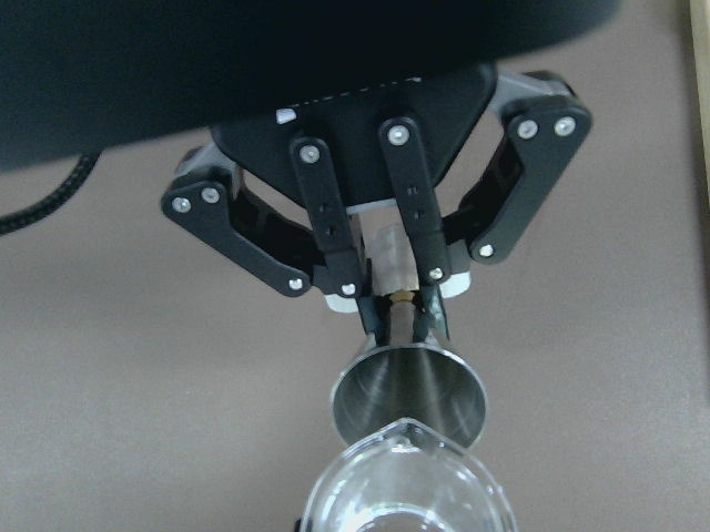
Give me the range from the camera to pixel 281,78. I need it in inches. 3.9in.
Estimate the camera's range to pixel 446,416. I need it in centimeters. 17.5cm.
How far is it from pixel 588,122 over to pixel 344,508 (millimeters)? 123mm.
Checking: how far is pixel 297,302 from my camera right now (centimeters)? 35.2cm.
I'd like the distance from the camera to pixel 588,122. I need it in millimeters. 137mm.
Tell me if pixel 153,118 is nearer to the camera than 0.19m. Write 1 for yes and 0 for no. 1
